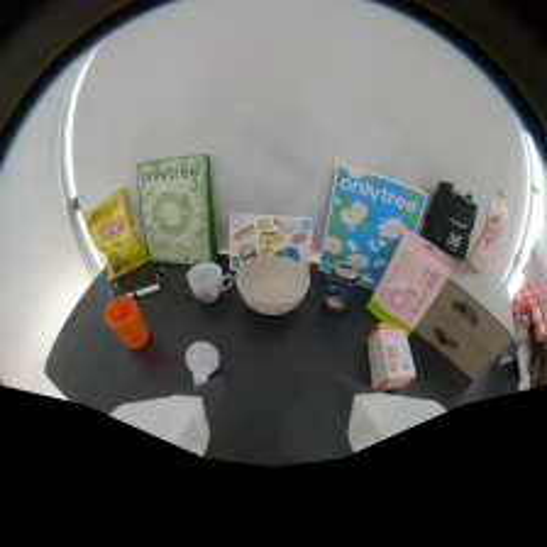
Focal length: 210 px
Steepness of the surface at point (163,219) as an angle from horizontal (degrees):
83 degrees
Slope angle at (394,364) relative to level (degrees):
1 degree
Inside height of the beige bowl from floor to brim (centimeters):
6.5 cm
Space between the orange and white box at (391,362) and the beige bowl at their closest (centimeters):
14.6 cm
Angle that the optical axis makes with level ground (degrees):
39 degrees
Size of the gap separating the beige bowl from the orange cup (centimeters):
18.9 cm
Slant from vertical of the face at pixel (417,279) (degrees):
15 degrees
